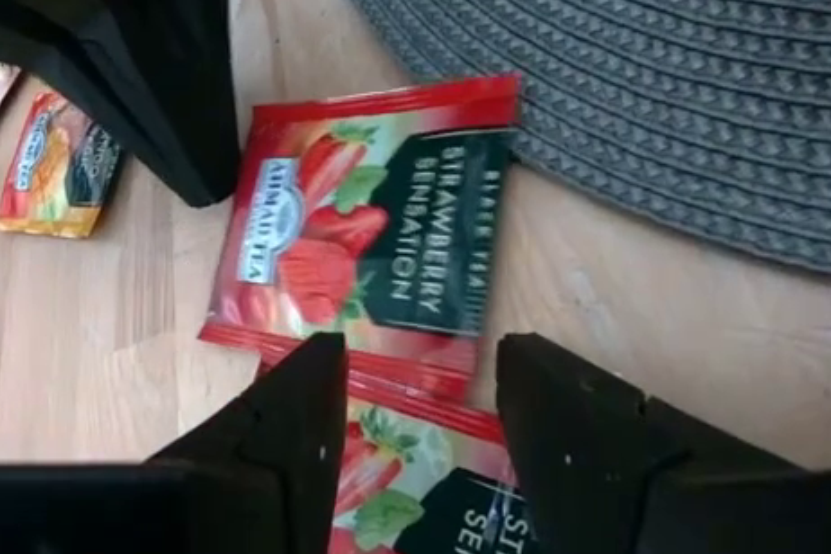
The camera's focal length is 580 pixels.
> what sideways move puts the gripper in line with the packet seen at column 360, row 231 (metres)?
0.012 metres to the left
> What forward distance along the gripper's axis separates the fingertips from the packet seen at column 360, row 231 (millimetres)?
31 millimetres
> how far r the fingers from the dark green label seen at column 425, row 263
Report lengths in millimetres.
20 millimetres
